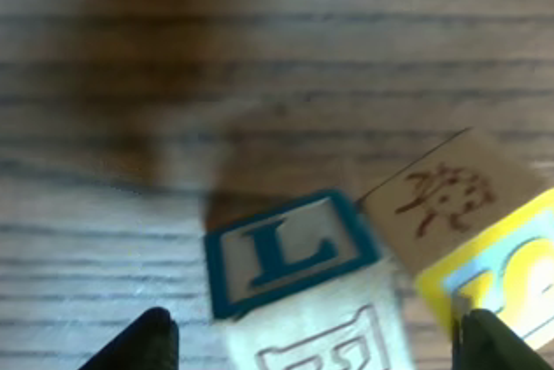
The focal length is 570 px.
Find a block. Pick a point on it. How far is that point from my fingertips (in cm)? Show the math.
Where the fingertips would meet: pixel (306, 340), depth ≈ 9.5 cm
Block: pixel (307, 320), depth ≈ 9.1 cm
Forward = object depth - fingertip depth = 9.1 - 9.5 = -0.4 cm
Right of the fingertips ≈ 0.0 cm
Down from the fingertips ≈ -0.5 cm
Total distance = √(forward² + right² + down²) = √((-0.4)² + 0.0² + (-0.5)²) = 0.6 cm
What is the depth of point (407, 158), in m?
0.12
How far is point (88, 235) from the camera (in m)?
0.11
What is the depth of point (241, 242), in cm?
10.8
